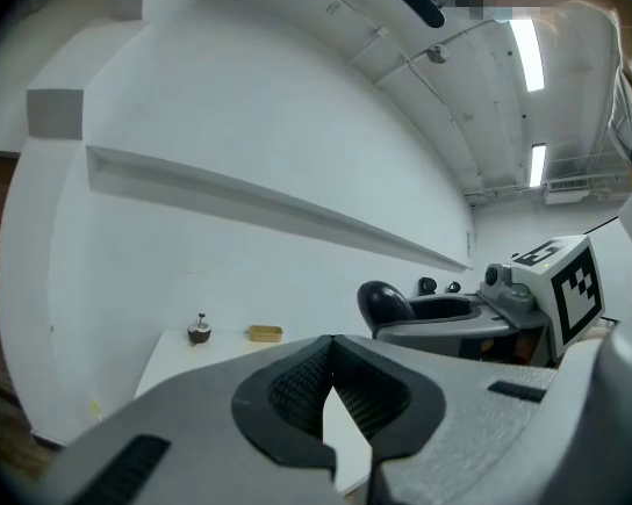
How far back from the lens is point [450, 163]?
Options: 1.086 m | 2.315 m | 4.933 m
2.315 m
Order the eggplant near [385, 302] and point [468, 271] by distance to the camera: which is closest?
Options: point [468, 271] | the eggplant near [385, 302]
the eggplant near [385, 302]
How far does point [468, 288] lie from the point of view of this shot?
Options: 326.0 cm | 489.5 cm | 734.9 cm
326.0 cm
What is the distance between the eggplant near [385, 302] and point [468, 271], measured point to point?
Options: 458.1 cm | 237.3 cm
458.1 cm
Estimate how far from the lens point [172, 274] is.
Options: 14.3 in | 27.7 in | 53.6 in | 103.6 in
27.7 in
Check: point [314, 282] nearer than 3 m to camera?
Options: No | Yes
Yes
